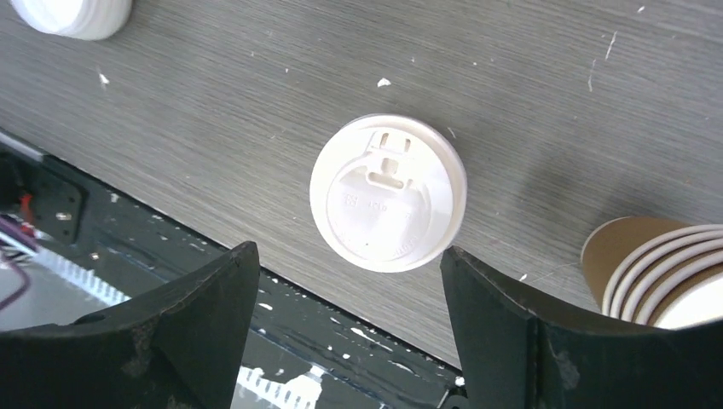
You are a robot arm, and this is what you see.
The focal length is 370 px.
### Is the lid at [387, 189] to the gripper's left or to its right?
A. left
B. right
B. right

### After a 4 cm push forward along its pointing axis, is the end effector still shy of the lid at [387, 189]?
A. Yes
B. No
A. Yes

